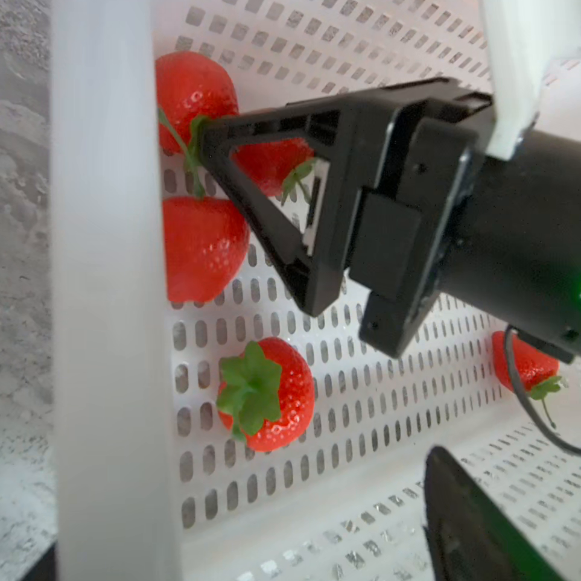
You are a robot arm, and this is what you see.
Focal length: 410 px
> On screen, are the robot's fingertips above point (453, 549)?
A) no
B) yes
B) yes
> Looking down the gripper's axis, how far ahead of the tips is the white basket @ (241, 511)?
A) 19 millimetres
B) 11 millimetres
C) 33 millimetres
C) 33 millimetres
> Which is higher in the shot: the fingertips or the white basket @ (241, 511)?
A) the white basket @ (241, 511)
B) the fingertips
B) the fingertips
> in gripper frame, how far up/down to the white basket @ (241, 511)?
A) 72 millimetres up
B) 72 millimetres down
B) 72 millimetres down
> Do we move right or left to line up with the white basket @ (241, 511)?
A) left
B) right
A) left
